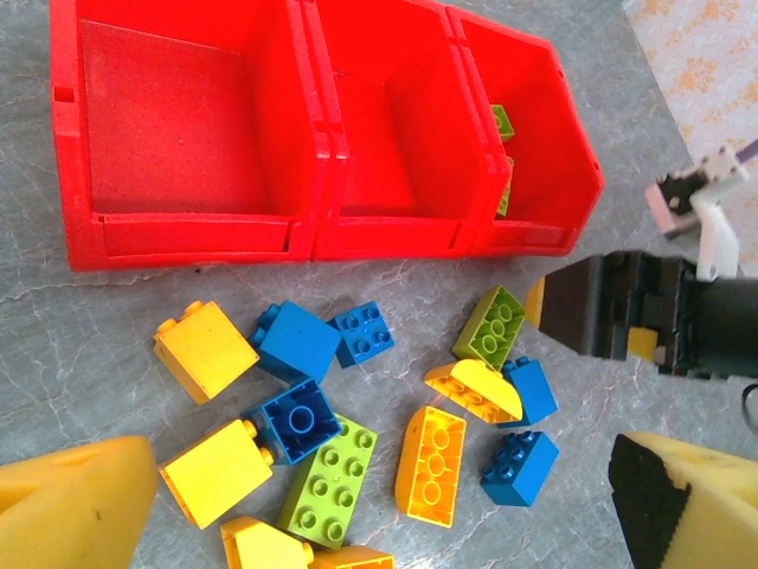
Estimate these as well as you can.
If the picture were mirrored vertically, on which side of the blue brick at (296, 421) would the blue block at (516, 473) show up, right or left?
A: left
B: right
B
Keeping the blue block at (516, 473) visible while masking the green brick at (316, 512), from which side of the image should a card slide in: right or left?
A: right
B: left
B
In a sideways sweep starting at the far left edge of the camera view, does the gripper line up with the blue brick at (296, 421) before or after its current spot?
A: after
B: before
B
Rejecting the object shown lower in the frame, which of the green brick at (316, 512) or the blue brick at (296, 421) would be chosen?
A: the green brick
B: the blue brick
B
